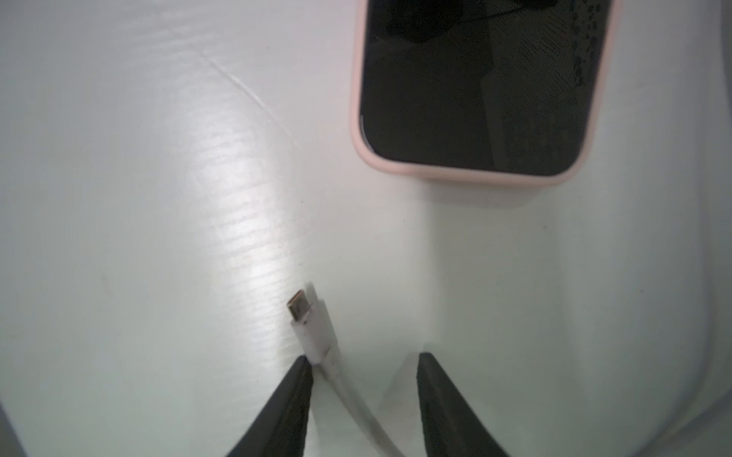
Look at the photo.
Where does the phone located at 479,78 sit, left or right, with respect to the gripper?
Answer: Right, that's it.
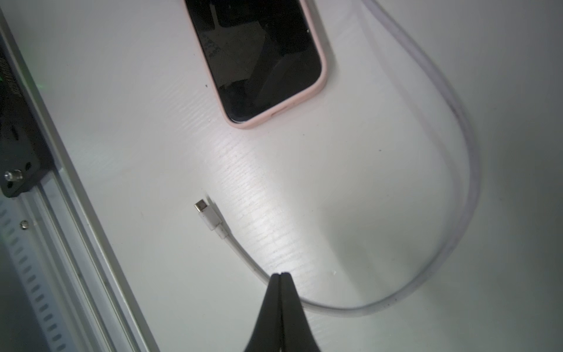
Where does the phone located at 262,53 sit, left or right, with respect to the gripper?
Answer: Left, that's it.
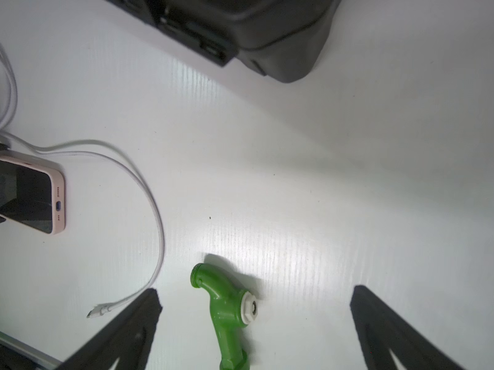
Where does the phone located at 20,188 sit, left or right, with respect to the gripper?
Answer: Left, that's it.
